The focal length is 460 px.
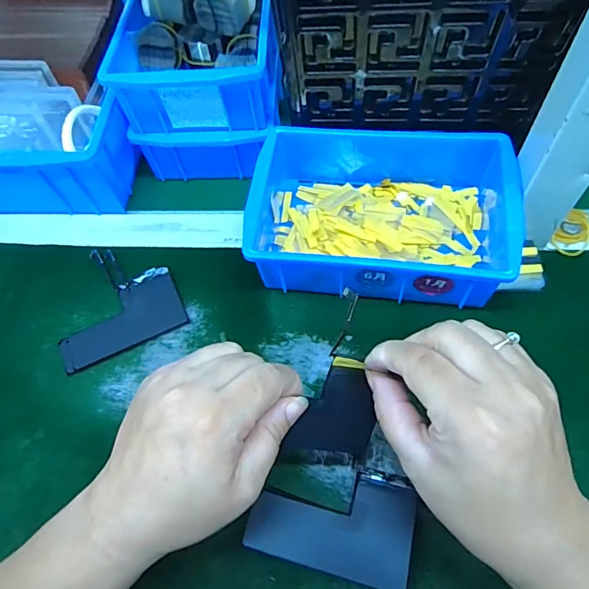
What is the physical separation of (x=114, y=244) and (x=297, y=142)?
194mm

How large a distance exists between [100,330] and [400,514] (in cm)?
27.2

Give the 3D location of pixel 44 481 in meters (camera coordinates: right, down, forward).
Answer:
(-0.181, 0.135, 0.334)

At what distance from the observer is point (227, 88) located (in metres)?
0.367

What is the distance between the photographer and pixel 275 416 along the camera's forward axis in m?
0.235

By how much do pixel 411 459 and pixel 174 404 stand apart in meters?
0.111

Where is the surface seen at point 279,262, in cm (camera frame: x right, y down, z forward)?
(-1.1, -2.4, 35.0)

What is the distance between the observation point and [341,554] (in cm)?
26.6

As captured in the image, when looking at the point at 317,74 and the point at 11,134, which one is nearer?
the point at 317,74

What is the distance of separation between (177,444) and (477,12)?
0.308 m

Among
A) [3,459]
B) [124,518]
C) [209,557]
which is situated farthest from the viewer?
[3,459]

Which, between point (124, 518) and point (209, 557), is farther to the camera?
point (209, 557)

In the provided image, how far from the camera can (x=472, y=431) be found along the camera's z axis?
182 mm

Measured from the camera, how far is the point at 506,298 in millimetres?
390

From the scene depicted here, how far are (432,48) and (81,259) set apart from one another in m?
0.337

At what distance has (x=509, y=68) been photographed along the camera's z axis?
0.332m

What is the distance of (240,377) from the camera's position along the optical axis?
220mm

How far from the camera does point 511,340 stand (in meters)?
0.217

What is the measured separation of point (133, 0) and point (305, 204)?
238mm

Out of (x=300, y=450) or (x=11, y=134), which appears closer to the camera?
(x=300, y=450)

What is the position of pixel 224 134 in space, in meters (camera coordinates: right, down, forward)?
(-0.061, -0.140, 0.405)

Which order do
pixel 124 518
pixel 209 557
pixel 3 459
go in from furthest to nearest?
pixel 3 459 > pixel 209 557 > pixel 124 518

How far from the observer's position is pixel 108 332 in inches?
15.11
